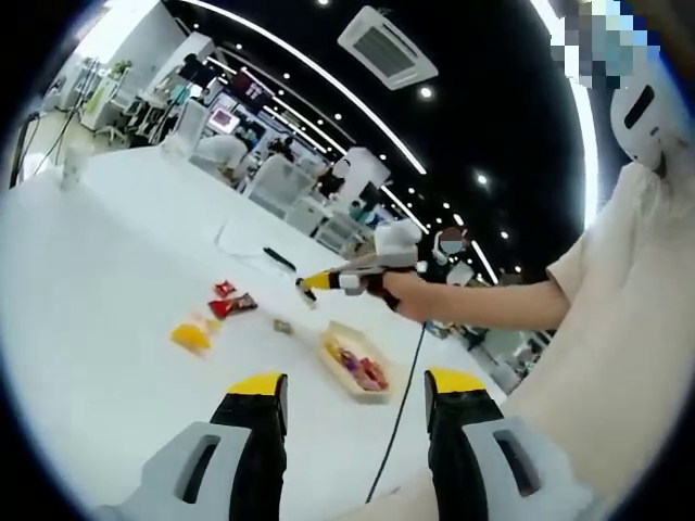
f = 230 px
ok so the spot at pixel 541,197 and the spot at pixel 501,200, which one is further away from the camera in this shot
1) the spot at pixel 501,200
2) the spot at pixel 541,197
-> 1
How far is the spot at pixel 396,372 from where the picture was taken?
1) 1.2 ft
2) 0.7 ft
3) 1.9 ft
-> 3
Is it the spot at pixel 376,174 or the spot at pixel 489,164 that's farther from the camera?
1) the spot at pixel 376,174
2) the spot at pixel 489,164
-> 1
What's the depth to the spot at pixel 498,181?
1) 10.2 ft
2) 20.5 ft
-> 1
